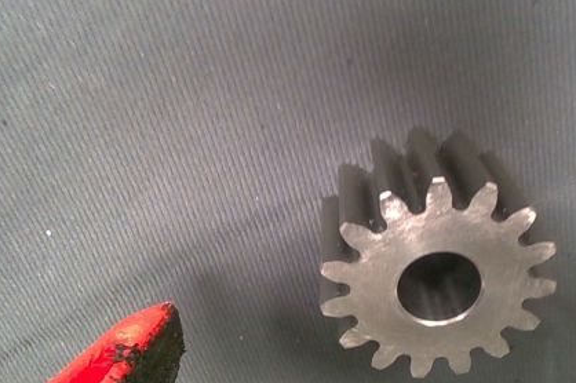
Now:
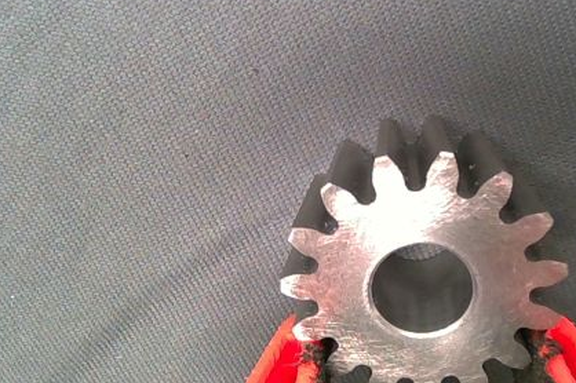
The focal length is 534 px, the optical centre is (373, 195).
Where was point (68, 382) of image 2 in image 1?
[88, 318]
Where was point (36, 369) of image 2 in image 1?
[57, 304]
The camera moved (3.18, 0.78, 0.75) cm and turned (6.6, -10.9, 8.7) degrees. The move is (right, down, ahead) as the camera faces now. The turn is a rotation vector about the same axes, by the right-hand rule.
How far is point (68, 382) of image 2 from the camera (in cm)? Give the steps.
Same point in image 1: (88, 318)
Lens distortion: too large to triangulate
Depth ~ 11.4 cm
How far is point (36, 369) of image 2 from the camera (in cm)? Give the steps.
Same point in image 1: (57, 304)
Lens distortion: too large to triangulate
Depth ~ 11.3 cm
